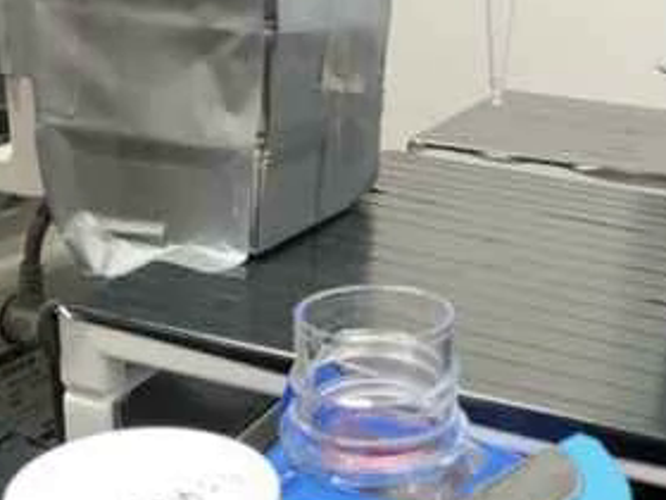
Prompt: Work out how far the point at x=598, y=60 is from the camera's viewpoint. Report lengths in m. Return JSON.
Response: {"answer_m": 1.093}

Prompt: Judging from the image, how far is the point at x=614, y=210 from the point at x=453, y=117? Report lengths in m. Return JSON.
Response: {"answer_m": 0.211}

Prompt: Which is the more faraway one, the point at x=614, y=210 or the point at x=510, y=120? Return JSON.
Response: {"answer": "point at x=510, y=120"}

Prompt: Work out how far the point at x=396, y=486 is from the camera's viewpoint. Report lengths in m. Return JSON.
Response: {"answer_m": 0.212}

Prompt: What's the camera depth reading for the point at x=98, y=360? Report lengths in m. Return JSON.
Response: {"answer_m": 0.310}

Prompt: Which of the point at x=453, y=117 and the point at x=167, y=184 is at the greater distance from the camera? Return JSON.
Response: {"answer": "point at x=453, y=117"}

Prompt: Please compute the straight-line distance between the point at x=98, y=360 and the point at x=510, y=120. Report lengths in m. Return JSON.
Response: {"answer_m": 0.399}

